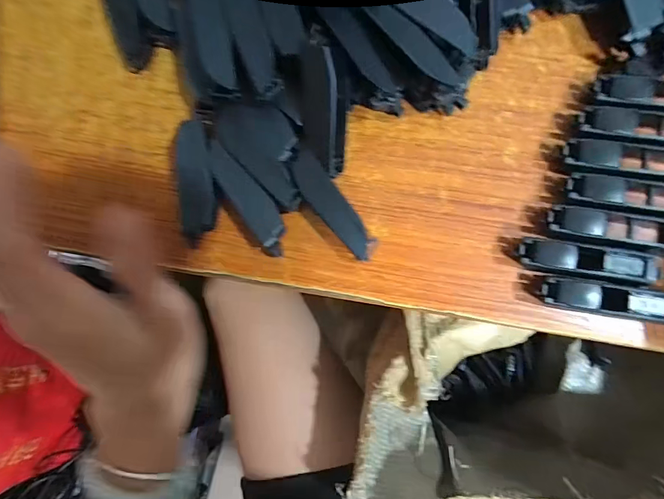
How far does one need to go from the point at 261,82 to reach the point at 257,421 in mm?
271

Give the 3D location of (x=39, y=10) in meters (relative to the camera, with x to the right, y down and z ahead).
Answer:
(-0.191, -0.156, 0.258)

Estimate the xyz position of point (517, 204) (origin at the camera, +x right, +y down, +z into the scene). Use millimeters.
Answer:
(104, -25, 221)

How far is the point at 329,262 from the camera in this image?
227 millimetres

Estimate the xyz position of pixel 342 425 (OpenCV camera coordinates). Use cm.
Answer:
(0.9, 15.4, 34.5)

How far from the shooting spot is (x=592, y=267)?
0.200 metres

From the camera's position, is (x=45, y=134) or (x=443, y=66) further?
(x=45, y=134)

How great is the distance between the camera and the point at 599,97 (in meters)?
0.208

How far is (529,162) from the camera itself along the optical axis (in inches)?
8.71

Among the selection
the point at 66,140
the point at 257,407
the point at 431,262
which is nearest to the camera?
the point at 431,262

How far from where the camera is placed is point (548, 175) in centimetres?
22.1

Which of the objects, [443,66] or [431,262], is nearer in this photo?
[443,66]

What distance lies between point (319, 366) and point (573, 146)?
260 mm

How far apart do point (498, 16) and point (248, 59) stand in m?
0.136

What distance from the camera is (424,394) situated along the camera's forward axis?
27.3cm

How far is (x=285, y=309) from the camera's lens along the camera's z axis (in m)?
0.366

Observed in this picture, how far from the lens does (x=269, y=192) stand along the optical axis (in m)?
0.216

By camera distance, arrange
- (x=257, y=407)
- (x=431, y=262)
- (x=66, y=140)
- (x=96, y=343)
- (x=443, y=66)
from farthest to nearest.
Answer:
(x=257, y=407) → (x=66, y=140) → (x=431, y=262) → (x=443, y=66) → (x=96, y=343)

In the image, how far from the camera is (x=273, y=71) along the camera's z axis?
20.5 centimetres

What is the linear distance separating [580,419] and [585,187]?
1.172ft

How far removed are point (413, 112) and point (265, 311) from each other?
0.720 ft

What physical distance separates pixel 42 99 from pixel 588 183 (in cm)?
32.5

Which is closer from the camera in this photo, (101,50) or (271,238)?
(271,238)
